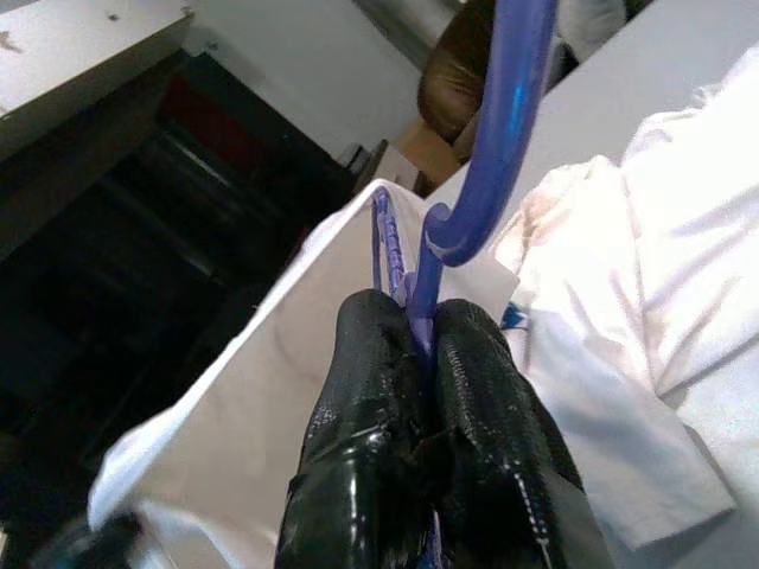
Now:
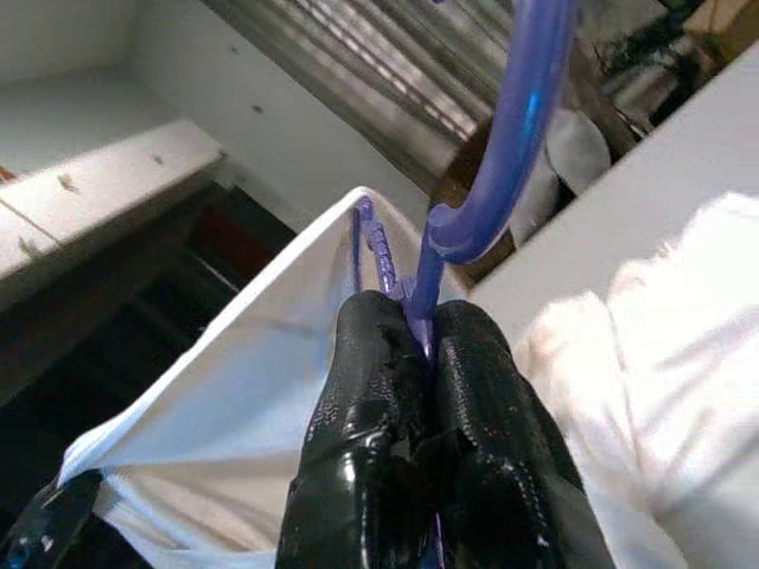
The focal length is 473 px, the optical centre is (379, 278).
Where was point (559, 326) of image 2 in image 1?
[561, 194]
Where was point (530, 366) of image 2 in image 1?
[526, 240]
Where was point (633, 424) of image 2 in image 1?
[644, 294]
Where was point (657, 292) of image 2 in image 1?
[686, 147]
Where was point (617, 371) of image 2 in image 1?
[629, 238]
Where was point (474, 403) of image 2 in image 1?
on the gripper
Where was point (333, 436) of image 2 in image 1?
on the gripper
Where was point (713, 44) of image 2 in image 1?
out of view
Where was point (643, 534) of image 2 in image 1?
[642, 408]
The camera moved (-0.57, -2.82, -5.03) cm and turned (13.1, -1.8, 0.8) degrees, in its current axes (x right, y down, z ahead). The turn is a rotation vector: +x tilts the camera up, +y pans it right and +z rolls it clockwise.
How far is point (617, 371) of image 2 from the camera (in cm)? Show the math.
Same point in image 1: (629, 238)
Lens distortion: small
Corrected for the turn = (629, 238) rotated by (-13.1, 1.8, -0.8) degrees = (650, 343)
Shift in x = 650 - 617 = 33 px
Pixels from centre = 650 - 379 = 271 px
Depth = (focal length · move right - pixels from centre · move ahead) / shift = (473 · (-0.57) - 271 · (-5.03)) / 33 = (-269.61 - (-1363.13)) / 33 = 1093.52 / 33 = 33.1 cm
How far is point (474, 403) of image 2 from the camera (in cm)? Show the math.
Same point in image 1: it moves with the camera, so can't triangulate
Estimated depth ≈ 6.4 cm
